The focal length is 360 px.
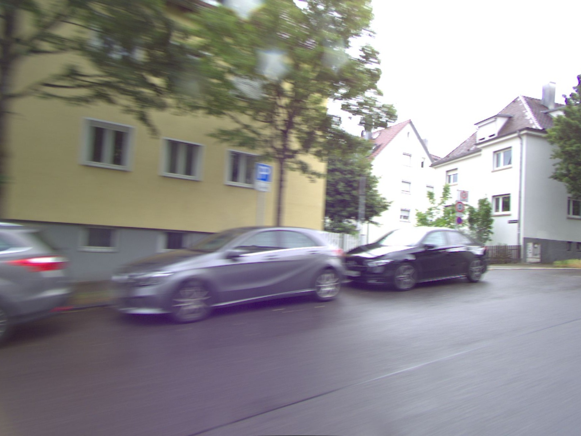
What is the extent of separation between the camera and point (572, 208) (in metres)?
22.1

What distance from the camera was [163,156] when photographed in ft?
35.7

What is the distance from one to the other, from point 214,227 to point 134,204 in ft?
7.85

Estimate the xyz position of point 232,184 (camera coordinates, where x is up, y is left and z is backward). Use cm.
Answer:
(107, 191, -1181)

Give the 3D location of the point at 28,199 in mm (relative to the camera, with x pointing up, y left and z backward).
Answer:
(453, 6583, -9200)

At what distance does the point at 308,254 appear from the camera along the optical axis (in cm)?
673

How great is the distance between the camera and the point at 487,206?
21499 millimetres

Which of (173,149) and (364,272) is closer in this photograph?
(364,272)

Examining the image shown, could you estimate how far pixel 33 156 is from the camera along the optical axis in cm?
925

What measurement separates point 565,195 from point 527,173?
347cm

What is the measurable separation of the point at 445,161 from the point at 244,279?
27352 mm

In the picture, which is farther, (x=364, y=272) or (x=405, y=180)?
(x=405, y=180)

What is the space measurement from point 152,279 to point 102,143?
29.4 feet

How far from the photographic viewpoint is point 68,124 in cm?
962

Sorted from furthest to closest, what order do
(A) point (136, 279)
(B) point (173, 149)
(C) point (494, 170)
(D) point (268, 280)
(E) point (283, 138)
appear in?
(C) point (494, 170) > (B) point (173, 149) > (E) point (283, 138) > (D) point (268, 280) > (A) point (136, 279)

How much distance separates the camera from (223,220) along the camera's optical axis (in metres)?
11.6

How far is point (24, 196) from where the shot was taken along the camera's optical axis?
9.15 meters

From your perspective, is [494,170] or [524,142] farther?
[494,170]

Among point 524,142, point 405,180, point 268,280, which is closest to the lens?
point 268,280

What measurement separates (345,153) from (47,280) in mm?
8180

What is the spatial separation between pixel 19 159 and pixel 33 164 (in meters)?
0.30

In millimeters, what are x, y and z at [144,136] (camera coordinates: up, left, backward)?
(2274, 4230, -10526)

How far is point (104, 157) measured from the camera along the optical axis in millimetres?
10140
